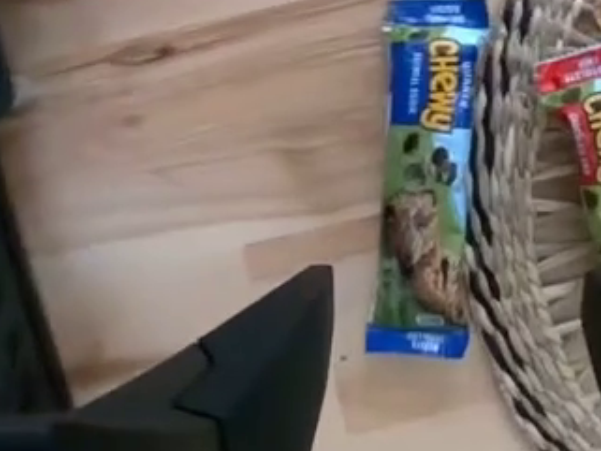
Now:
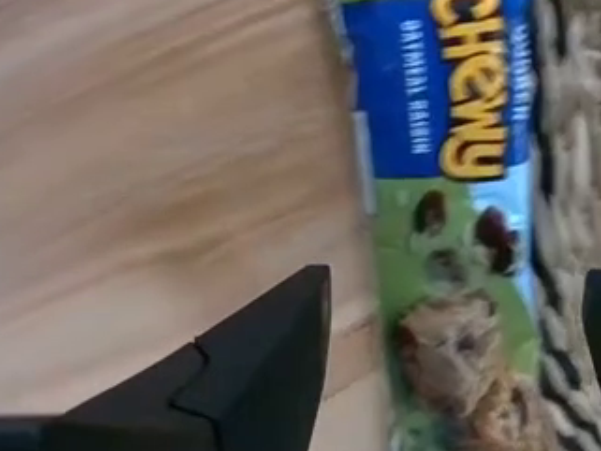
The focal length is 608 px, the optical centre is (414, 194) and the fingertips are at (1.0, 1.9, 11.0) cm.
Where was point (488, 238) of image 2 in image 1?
[437, 161]
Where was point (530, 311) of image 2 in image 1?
[462, 215]
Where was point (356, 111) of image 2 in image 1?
[388, 93]
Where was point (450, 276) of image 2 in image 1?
[416, 179]
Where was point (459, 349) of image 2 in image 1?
[415, 222]
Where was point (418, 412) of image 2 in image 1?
[389, 257]
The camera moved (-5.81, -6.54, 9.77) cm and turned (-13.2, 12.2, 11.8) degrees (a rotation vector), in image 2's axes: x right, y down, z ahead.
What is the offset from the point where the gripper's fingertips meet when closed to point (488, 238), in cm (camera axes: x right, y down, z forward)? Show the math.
In image 1: (437, 161)
Lens distortion: small
Without the rotation = (437, 161) rotated by (13.2, -12.2, -11.8) degrees = (282, 24)
Shift in y = 24 - 238 = -214 px
Pixels from centre = 24 - 194 = -170 px
Depth = (focal length * move down - pixels from centre * move ahead) / shift = (608 * (-6.54) - (-170) * 9.77) / (-214) = (-3976.32 - (-1660.9)) / (-214) = -2315.42 / (-214) = 10.8 cm
Right of the camera = (x - centre x) * depth / focal length = (488 - 414) * 10.8 / 608 = 1.3 cm
Down from the camera = (y - centre y) * depth / focal length = (238 - 194) * 10.8 / 608 = 0.8 cm
From the fingertips = (right, down, depth) - fingertips = (1.3, 0.8, 10.8) - (1.0, 1.9, 11.0) = (0.3, -1.1, -0.2) cm
Between the fingers? maybe
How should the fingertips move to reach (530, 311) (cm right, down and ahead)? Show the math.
In image 1: (462, 215)
Lens distortion: small
Without the rotation = (462, 215) rotated by (13.2, -12.2, -11.8) degrees = (321, 77)
Shift in y = 77 - 311 = -234 px
Pixels from centre = 77 - 194 = -117 px
Depth = (focal length * move down - pixels from centre * move ahead) / shift = (608 * (-6.54) - (-117) * 9.77) / (-234) = (-3976.32 - (-1143.09)) / (-234) = -2833.23 / (-234) = 12.1 cm
Right of the camera = (x - centre x) * depth / focal length = (530 - 414) * 12.1 / 608 = 2.3 cm
Down from the camera = (y - centre y) * depth / focal length = (311 - 194) * 12.1 / 608 = 2.3 cm
From the fingertips = (right, down, depth) - fingertips = (2.3, 2.3, 12.1) - (1.0, 1.9, 11.0) = (1.3, 0.4, 1.1) cm
Between the fingers? maybe
